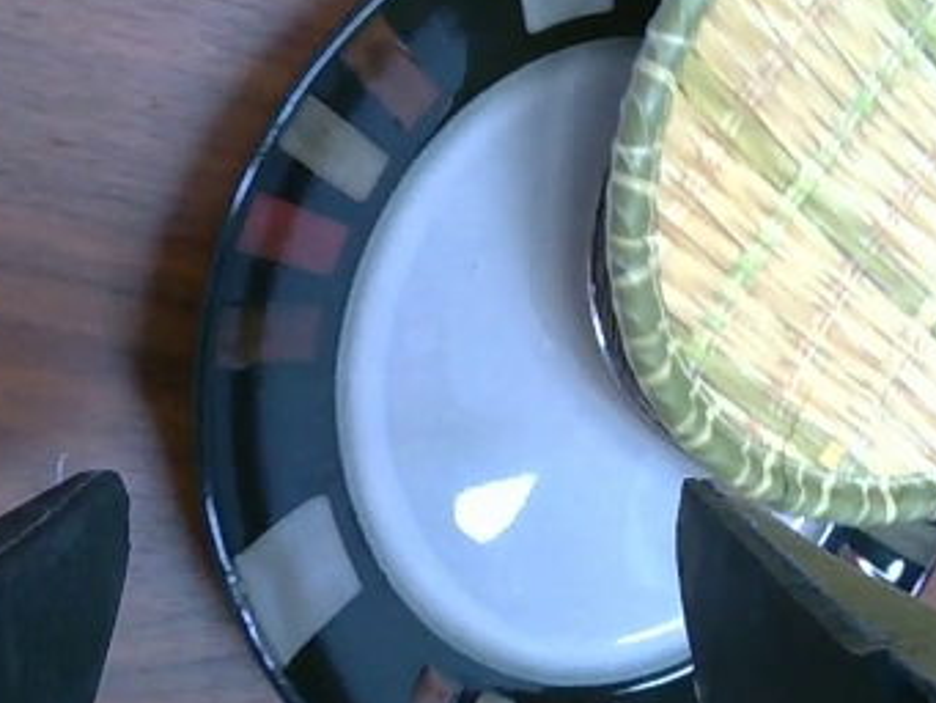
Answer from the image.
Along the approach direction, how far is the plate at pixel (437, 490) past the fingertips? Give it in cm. 5.3
